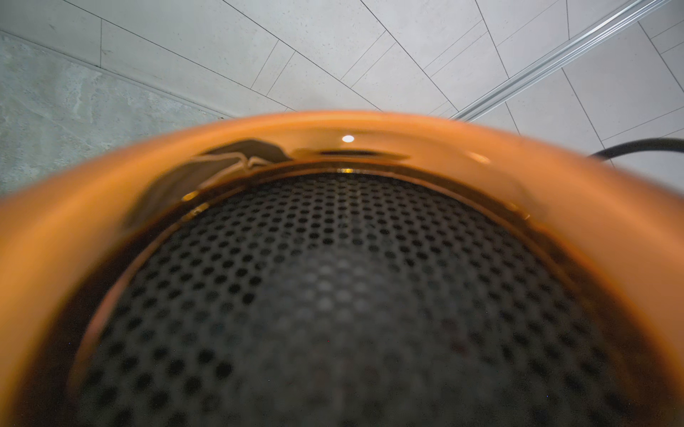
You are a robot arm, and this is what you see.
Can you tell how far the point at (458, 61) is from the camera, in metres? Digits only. 0.567
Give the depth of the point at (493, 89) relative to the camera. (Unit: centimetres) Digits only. 66.7
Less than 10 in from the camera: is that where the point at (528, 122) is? no
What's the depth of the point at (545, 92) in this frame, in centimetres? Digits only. 63.4
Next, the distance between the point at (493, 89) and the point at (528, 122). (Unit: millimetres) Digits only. 135
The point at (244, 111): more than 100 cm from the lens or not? no
